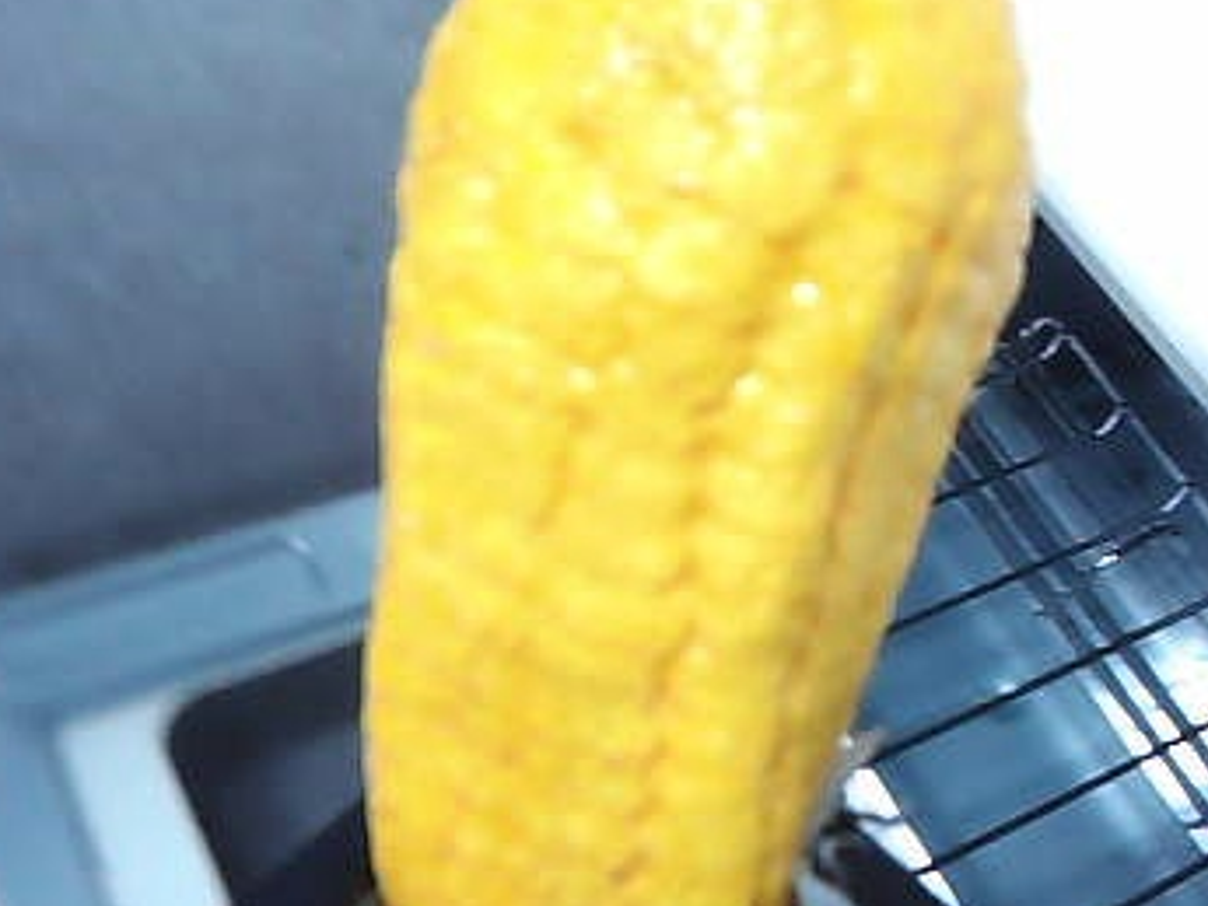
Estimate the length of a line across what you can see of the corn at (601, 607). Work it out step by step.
Physical span ≈ 3.2 cm
Endpoints: (377, 588), (883, 631)
Span in pixels = √((883 - 377)² + (631 - 588)²) = 508 px
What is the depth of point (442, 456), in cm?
9.2
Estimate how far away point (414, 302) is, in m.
0.091
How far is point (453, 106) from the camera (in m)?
0.087
